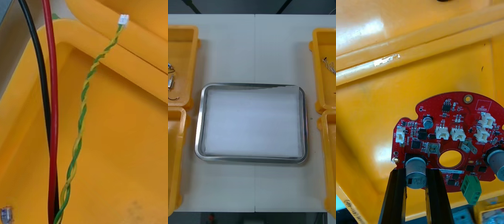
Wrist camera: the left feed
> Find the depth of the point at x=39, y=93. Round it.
24 cm.
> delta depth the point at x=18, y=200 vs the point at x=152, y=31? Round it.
6 cm.
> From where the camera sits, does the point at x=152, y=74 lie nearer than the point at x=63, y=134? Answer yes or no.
Yes.
